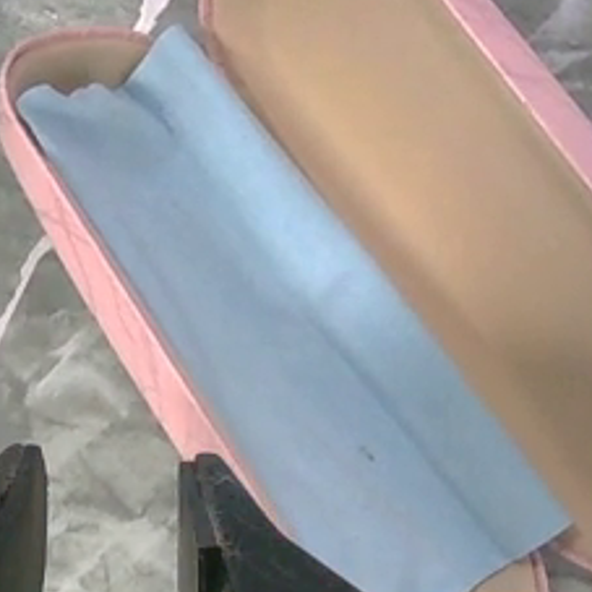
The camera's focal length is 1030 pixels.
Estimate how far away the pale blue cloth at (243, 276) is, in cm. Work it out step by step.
True size ≈ 13.2 cm
Edges: (100, 86), (474, 584)
Size in the image = √((474 − 100)² + (584 − 86)²) = 623 px
Distance = focal length × true size / size in the image = 1030 × 13.2 / 623 = 21.8 cm
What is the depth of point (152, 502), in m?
0.241
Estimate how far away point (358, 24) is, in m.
0.217
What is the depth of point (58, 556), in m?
0.245
